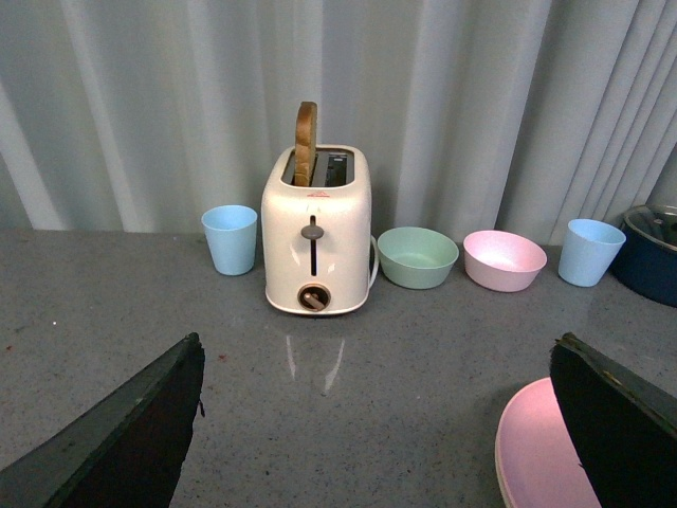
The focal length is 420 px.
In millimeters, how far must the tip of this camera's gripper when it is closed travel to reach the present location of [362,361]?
397

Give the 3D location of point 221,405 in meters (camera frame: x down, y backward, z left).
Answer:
(0.147, -0.425, 0.117)

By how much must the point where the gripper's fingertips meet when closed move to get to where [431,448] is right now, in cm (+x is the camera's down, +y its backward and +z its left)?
(15.3, -28.9, -7.8)

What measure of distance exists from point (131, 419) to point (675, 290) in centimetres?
71.8

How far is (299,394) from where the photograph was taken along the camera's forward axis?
44.2 centimetres

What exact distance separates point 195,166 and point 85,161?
195 mm

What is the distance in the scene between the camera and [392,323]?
547mm

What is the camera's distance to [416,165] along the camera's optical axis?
66.4 cm

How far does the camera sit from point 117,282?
0.607 meters

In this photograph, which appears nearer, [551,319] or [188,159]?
[551,319]

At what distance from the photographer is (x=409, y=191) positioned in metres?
0.688

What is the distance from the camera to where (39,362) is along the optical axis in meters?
0.469

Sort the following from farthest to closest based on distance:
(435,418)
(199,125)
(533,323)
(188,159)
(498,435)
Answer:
(188,159) → (199,125) → (533,323) → (435,418) → (498,435)

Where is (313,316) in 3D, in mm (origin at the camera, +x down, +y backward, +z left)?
(74, -553, 31)

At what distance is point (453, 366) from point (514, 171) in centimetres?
37.5

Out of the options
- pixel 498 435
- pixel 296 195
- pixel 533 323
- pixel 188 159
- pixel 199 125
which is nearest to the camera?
pixel 498 435

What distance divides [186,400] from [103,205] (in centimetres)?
76.3

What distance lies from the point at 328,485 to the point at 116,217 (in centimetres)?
60.7

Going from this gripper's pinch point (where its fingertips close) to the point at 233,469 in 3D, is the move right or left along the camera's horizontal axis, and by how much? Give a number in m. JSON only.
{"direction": "left", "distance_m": 0.100}

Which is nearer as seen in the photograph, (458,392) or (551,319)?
(458,392)

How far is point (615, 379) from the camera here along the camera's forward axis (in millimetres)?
81

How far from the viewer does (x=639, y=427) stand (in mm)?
75

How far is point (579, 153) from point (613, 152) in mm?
50

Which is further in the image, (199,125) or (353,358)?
(199,125)

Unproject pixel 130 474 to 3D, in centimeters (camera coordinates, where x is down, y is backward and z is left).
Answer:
(3.6, -7.0, 3.5)

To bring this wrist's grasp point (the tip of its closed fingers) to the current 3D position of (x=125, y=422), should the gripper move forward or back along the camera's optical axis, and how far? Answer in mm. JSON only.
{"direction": "back", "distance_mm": 33}

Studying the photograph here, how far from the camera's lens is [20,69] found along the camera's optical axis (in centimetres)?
60.1
